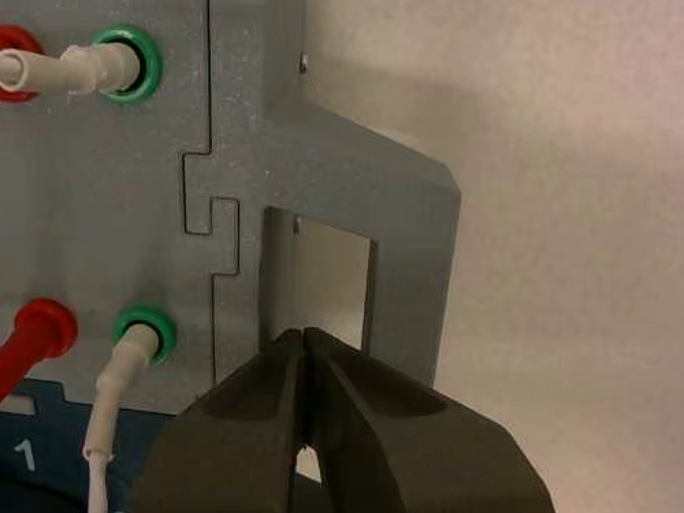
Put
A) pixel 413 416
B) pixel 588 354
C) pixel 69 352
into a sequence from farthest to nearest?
1. pixel 588 354
2. pixel 69 352
3. pixel 413 416

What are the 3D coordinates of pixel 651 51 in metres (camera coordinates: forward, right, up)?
(0.145, 0.071, 0.048)

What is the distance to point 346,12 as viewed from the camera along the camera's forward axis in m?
0.14

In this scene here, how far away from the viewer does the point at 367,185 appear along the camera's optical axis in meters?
0.11

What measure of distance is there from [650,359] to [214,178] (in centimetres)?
13.6

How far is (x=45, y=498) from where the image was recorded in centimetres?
14.0

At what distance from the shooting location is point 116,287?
116 millimetres

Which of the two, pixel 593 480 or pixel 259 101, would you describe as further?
pixel 593 480

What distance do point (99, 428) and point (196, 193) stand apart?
0.153 ft

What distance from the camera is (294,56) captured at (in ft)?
0.38

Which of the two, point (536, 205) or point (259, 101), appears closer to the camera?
point (259, 101)

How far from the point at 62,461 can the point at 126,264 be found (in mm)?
61

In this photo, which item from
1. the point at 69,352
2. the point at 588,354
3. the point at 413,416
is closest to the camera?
the point at 413,416

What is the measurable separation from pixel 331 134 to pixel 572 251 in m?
0.09

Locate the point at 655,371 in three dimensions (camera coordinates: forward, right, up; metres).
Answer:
(0.176, 0.088, -0.032)

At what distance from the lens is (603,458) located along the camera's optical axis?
189mm

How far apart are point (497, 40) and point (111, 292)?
0.352 ft

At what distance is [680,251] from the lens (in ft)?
0.54

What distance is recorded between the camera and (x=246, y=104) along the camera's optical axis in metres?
0.10

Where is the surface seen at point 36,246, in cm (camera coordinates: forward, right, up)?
(11.3, -6.3, 0.2)

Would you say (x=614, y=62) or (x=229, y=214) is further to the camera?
(x=614, y=62)

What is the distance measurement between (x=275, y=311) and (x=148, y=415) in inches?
1.53

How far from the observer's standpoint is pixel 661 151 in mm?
153
